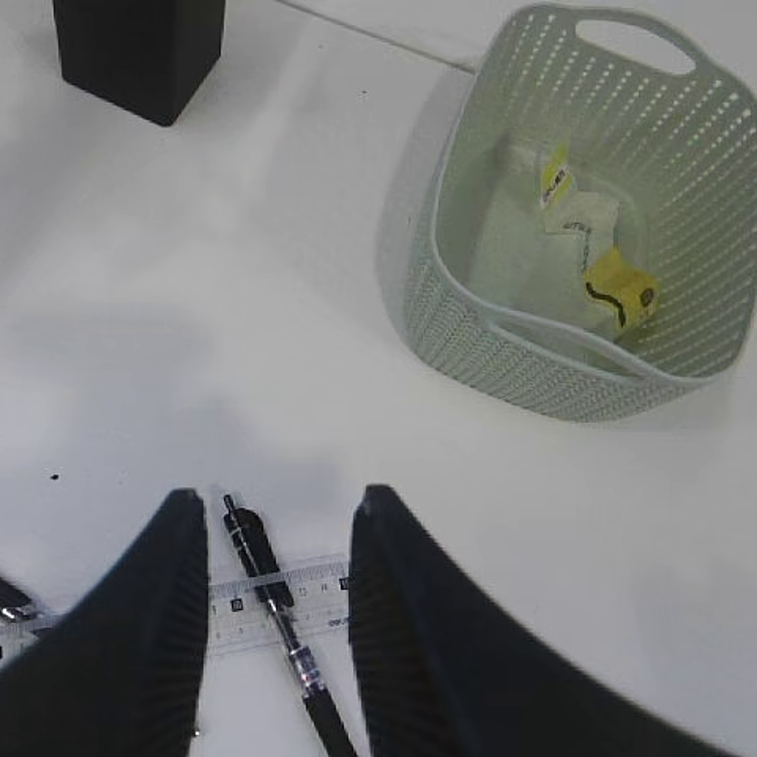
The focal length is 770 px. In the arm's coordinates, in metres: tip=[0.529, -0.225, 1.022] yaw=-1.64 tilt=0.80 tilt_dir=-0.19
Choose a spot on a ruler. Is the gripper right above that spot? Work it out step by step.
Ruler: pixel (240, 626)
Spot straight below the gripper: (199, 599)
Offset right in the image: about 0.017 m
Offset up in the image: about -0.012 m
Image right, in the arm's axes = (cos(yaw), sin(yaw)) = (cos(-1.64), sin(-1.64)) = (-0.069, -0.998)
Image up, in the arm's axes = (-sin(yaw), cos(yaw)) = (0.998, -0.069)
Move = offset right * image right + offset up * image up = 0.017 * (-0.069, -0.998) + (-0.012) * (0.998, -0.069) = (-0.013, -0.016) m
Target = tip + move = (0.529, -0.225) + (-0.013, -0.016) = (0.516, -0.241) m
Length of the move = sqrt((-0.013)^2 + (-0.016)^2) = 0.021 m
Lined up (within 0.02 m)? 0.021 >= 0.02, so no
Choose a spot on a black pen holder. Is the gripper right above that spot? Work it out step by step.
Black pen holder: pixel (142, 55)
Spot straight below the gripper: (199, 599)
Offset right in the image: about -0.039 m
Offset up in the image: about 0.279 m
Image right, in the arm's axes = (cos(yaw), sin(yaw)) = (cos(-1.64), sin(-1.64)) = (-0.069, -0.998)
Image up, in the arm's axes = (-sin(yaw), cos(yaw)) = (0.998, -0.069)
Move = offset right * image right + offset up * image up = -0.039 * (-0.069, -0.998) + 0.279 * (0.998, -0.069) = (0.281, 0.020) m
Target = tip + move = (0.529, -0.225) + (0.281, 0.020) = (0.810, -0.205) m
Length of the move = sqrt(0.281^2 + 0.020^2) = 0.282 m
Lined up (within 0.02 m)? 0.282 >= 0.02, so no
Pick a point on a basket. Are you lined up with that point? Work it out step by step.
Basket: pixel (675, 142)
Spot straight below the gripper: (199, 599)
Offset right in the image: about 0.272 m
Offset up in the image: about 0.254 m
Image right, in the arm's axes = (cos(yaw), sin(yaw)) = (cos(-1.64), sin(-1.64)) = (-0.069, -0.998)
Image up, in the arm's axes = (-sin(yaw), cos(yaw)) = (0.998, -0.069)
Move = offset right * image right + offset up * image up = 0.272 * (-0.069, -0.998) + 0.254 * (0.998, -0.069) = (0.235, -0.289) m
Target = tip + move = (0.529, -0.225) + (0.235, -0.289) = (0.764, -0.514) m
Length of the move = sqrt(0.235^2 + (-0.289)^2) = 0.372 m
Lined up (within 0.02 m)? 0.372 >= 0.02, so no
